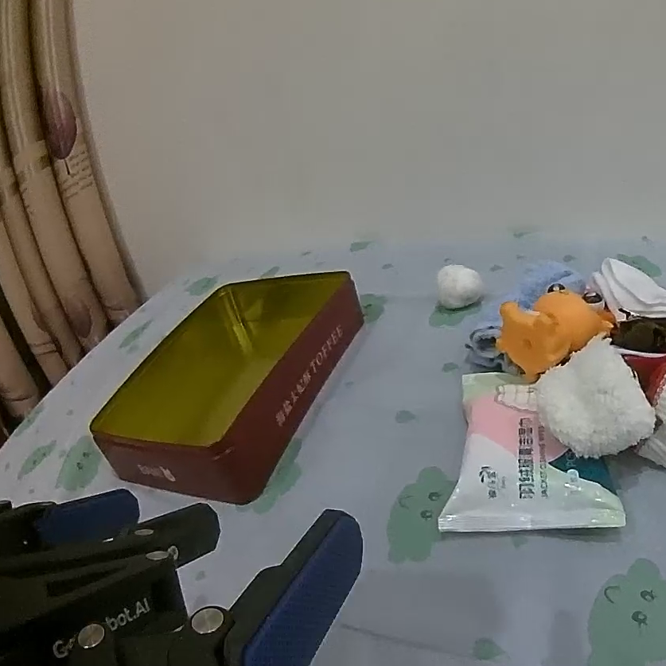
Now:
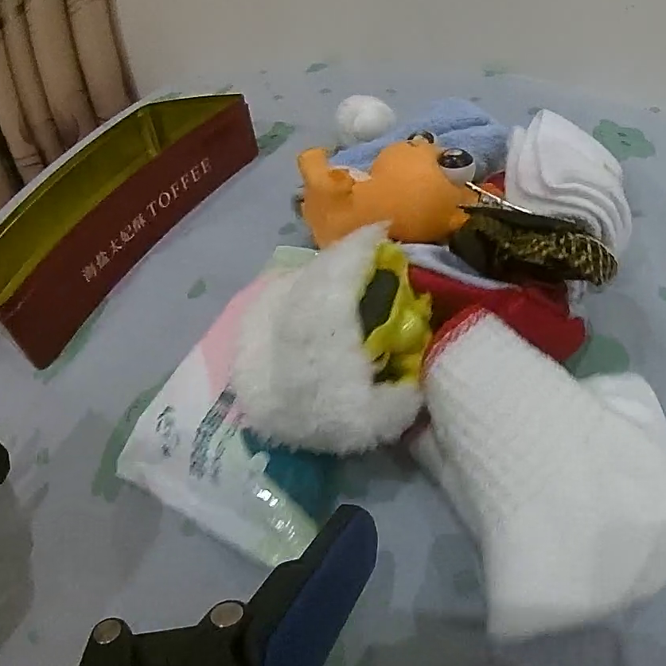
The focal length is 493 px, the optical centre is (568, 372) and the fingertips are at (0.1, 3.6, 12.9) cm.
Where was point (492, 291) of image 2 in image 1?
[662, 357]
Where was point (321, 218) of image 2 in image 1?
[532, 345]
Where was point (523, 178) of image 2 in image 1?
[622, 303]
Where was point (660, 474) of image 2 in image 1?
out of view
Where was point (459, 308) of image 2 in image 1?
[654, 367]
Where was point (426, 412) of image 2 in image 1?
[659, 419]
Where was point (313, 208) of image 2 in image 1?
[515, 341]
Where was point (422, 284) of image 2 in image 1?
[627, 362]
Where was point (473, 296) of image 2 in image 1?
[656, 361]
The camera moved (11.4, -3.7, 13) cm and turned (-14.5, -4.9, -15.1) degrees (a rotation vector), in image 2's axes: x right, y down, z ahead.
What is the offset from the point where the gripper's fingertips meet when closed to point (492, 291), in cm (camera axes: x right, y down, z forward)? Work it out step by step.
Same point in image 1: (662, 357)
Lens distortion: small
Corrected for the turn = (662, 357) rotated by (14.5, 4.9, 15.1) degrees = (728, 261)
Disparity in x = 728 - 492 = 236 px
Pixels from centre = 728 - 568 = 160 px
Depth = (focal length * move right - pixels from centre * move ahead) / disparity = (493 * 11.4 - 160 * 13) / 236 = (5620.2 - 2080) / 236 = 3540.2 / 236 = 15.0 cm
Right of the camera = (x - centre x) * depth / focal length = (492 - 568) * 15.0 / 493 = -2.3 cm
Down from the camera = (y - centre y) * depth / focal length = (291 - 372) * 15.0 / 493 = -2.5 cm
From the fingertips = (right, down, depth) - fingertips = (-2.3, -2.5, 15.0) - (0.1, 3.6, 12.9) = (-2.4, -6.1, 2.1) cm
Between the fingers? no
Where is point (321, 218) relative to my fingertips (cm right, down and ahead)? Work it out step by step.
Same point in image 1: (532, 345)
Lens distortion: too large to triangulate
Estimated depth ~ 16.6 cm
Right of the camera ~ -9.5 cm
Down from the camera ~ -5.9 cm
From the fingertips = (right, down, depth) - fingertips = (-9.5, -5.9, 16.6) - (0.1, 3.6, 12.9) = (-9.6, -9.5, 3.7) cm
Between the fingers? no
